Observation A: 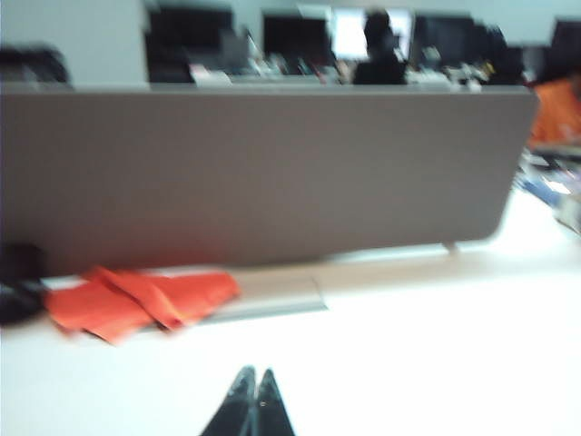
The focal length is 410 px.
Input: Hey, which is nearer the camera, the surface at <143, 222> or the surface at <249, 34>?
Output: the surface at <143, 222>
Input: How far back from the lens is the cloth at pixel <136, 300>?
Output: about 26 inches
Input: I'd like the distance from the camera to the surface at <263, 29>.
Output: about 144 inches
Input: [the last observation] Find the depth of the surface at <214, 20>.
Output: about 142 inches
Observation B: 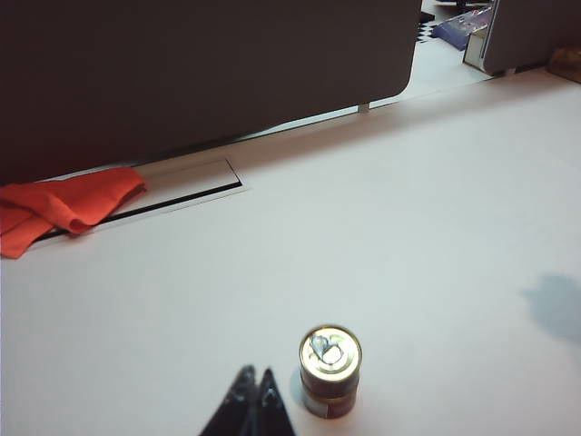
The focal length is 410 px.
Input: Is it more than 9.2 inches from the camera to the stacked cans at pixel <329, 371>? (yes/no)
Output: yes
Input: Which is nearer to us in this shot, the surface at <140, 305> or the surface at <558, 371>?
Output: the surface at <558, 371>
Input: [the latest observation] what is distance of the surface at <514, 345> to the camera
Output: about 17 inches
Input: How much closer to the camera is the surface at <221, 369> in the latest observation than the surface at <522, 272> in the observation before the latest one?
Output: 16 inches
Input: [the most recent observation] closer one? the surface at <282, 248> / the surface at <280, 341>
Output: the surface at <280, 341>
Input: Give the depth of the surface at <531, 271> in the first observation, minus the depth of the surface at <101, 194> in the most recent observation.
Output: 8 inches
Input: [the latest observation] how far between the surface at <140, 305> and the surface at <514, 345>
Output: about 16 inches
